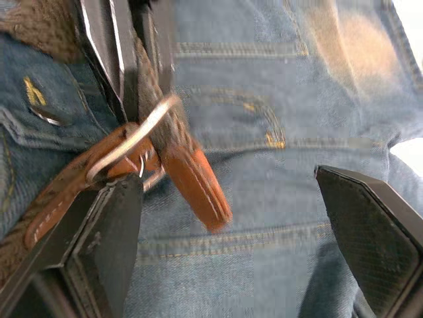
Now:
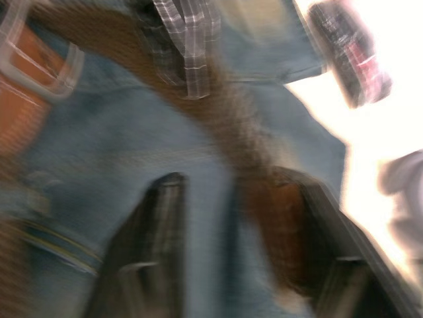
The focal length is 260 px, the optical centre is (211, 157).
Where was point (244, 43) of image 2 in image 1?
[347, 99]
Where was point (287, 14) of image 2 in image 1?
[398, 58]
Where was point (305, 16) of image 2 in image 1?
[418, 59]
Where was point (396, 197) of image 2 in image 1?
out of view
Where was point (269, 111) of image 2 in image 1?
hidden
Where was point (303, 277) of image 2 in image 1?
on the gripper
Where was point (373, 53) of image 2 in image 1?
out of view
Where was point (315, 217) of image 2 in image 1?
on the gripper
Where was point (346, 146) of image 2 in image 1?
out of view
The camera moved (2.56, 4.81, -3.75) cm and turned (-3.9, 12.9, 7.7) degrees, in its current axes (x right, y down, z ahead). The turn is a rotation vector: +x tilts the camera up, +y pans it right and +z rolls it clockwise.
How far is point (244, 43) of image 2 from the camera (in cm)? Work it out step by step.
Match in image 1: (347, 99)
Lens distortion: small
Corrected for the turn = (347, 99) rotated by (3.9, -12.9, -7.7) degrees = (272, 73)
Parallax in y = 73 − 43 = 30 px
Pixels from centre = 73 − 157 = -84 px
Depth = (focal length × move down − pixels from centre × move ahead) / parallax = (260 × 4.81 − (-84) × (-3.75)) / 30 = (1250.6 − 315) / 30 = 935.6 / 30 = 31.2 cm
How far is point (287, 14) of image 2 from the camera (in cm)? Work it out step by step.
Match in image 1: (398, 58)
Lens distortion: too large to triangulate
Depth by eye ≈ 42.0 cm
